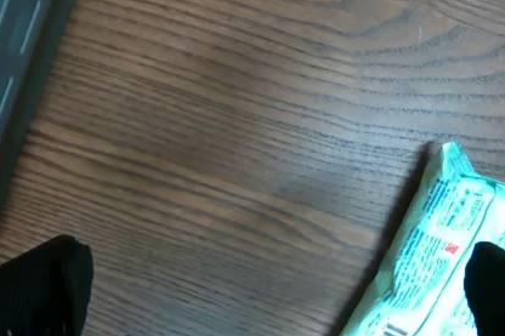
Along the approach direction, how far must the gripper still advance to reach the teal packet at (469, 210)?
[A] 8 centimeters
[B] 5 centimeters
Answer: A
The teal packet at (469, 210), relative to the gripper: left side or right side?
[A] right
[B] left
Answer: A
